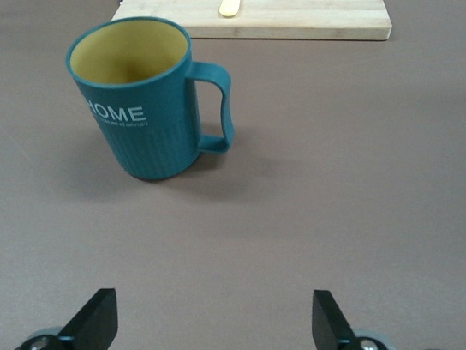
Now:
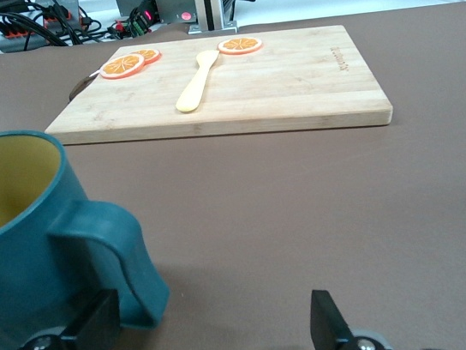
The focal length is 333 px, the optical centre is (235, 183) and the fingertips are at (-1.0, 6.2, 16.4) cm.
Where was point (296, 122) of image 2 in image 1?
[315, 32]
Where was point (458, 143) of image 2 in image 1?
[436, 58]
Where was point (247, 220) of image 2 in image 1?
[276, 100]
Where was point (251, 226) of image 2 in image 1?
[279, 103]
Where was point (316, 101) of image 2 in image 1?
[333, 16]
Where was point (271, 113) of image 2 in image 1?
[297, 23]
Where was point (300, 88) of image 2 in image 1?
[320, 4]
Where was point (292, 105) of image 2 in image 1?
[314, 17]
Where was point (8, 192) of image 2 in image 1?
[130, 61]
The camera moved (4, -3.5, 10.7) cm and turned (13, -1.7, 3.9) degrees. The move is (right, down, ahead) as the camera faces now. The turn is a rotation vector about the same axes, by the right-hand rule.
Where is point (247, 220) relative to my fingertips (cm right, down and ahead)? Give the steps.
Match in image 1: (276, 100)
Lens distortion: small
With the camera's turn undone = (276, 100) rotated by (-13, 1.7, -3.9) degrees = (282, 174)
Parallax in y = 174 - 220 = -46 px
Pixels from centre = 174 - 183 = -9 px
Depth = (focal length * move down - pixels from centre * move ahead) / parallax = (333 * (-3.5) - (-9) * 10.7) / (-46) = (-1165.5 - (-96.3)) / (-46) = -1069.2 / (-46) = 23.2 cm
Right of the camera = (x - centre x) * depth / focal length = (247 - 235) * 23.2 / 333 = 0.8 cm
Down from the camera = (y - centre y) * depth / focal length = (220 - 183) * 23.2 / 333 = 2.6 cm
From the fingertips = (right, down, depth) - fingertips = (0.8, 2.6, 23.2) - (-1.0, 6.2, 16.4) = (1.8, -3.6, 6.8) cm
Between the fingers? no
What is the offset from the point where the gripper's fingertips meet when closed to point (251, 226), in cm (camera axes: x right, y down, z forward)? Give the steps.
Match in image 1: (279, 103)
Lens distortion: small
With the camera's turn undone = (279, 103) rotated by (-13, 1.7, -3.9) degrees = (285, 177)
Parallax in y = 177 - 226 = -49 px
Pixels from centre = 177 - 183 = -6 px
Depth = (focal length * move down - pixels from centre * move ahead) / parallax = (333 * (-3.5) - (-6) * 10.7) / (-49) = (-1165.5 - (-64.2)) / (-49) = -1101.3 / (-49) = 22.5 cm
Right of the camera = (x - centre x) * depth / focal length = (251 - 235) * 22.5 / 333 = 1.1 cm
Down from the camera = (y - centre y) * depth / focal length = (226 - 183) * 22.5 / 333 = 2.9 cm
From the fingertips = (right, down, depth) - fingertips = (1.1, 2.9, 22.5) - (-1.0, 6.2, 16.4) = (2.1, -3.3, 6.1) cm
Between the fingers? no
